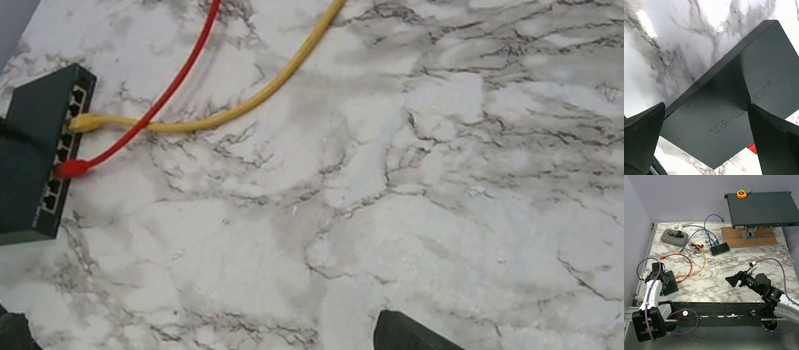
Input: Which direction and how far sideways to align the fingertips with the yellow plug at <87, 122>?
Output: I'd say 0.108 meters left.
Input: Forward gap along the gripper's pointing direction between gripper tips and the yellow plug at <87, 122>?
Output: 0.315 meters forward.
Input: The red plug at <70, 168> on the left side of the tool? (Y/N)
Output: Y
